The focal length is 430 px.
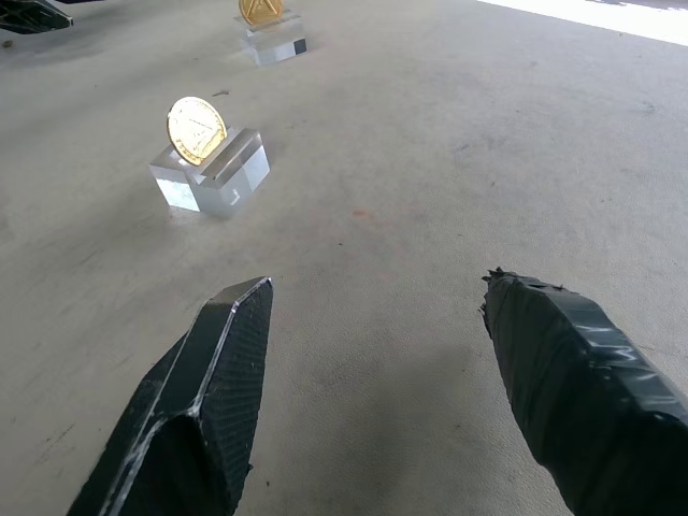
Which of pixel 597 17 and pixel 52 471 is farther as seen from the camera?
pixel 597 17

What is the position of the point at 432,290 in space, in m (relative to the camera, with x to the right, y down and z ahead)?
(0.029, 0.010, 0.128)

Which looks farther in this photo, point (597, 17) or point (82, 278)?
point (597, 17)

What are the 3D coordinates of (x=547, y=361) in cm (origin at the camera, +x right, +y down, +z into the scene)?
(3.6, 1.8, 7.3)

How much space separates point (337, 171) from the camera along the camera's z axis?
17.5 centimetres

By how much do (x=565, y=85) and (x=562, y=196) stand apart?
79 mm

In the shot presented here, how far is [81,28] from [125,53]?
3.40 inches

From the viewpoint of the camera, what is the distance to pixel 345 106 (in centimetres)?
20.8

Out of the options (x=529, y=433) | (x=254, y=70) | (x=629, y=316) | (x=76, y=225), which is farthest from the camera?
(x=254, y=70)

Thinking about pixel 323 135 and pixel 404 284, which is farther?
pixel 323 135

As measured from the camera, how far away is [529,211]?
146 mm

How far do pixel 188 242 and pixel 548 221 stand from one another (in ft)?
0.419

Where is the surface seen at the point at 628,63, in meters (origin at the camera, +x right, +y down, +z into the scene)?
(0.139, -0.092, 0.200)

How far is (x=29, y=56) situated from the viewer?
31.4 cm

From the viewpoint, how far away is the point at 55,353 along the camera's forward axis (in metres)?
0.132

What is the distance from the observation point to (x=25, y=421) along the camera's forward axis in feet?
0.383

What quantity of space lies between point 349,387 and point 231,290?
4.3cm

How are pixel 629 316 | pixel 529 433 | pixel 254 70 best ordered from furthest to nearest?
pixel 254 70 → pixel 629 316 → pixel 529 433

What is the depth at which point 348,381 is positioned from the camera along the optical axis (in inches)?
4.40

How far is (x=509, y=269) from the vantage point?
0.429 feet

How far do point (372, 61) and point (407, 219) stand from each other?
0.128m

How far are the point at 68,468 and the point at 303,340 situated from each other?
6.7 cm

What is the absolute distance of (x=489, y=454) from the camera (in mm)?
93
